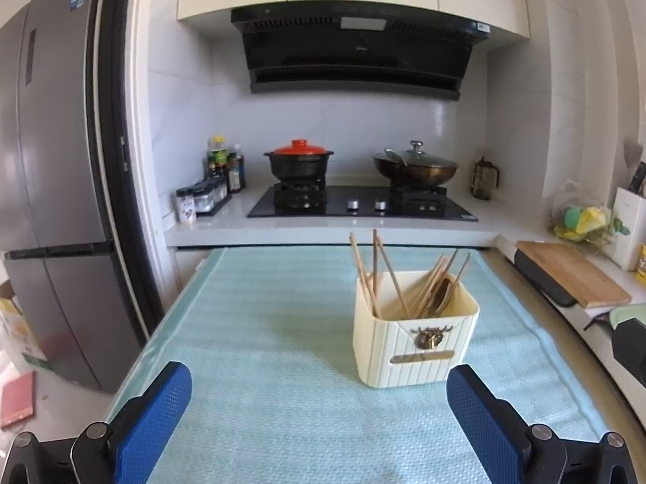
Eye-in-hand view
How far apart, point to point, are the wooden cutting board at (563, 262) and the fridge at (60, 198)? Tell me briefly.
Around 149.3cm, point to point.
In this image, is the red-lidded pot at (299, 162) narrower than 50cm? Yes or no?
yes
How far from the camera would you say the cream utensil holder at (395, 352) is? Tell me briefly.
37.9cm.
